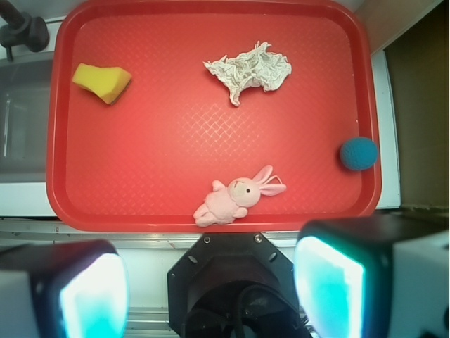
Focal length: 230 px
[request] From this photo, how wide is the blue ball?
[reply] 0.043 m wide.
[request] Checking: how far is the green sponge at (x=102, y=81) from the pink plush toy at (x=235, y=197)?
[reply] Just about 0.204 m.
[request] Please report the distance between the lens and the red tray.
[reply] It's about 0.281 m away.
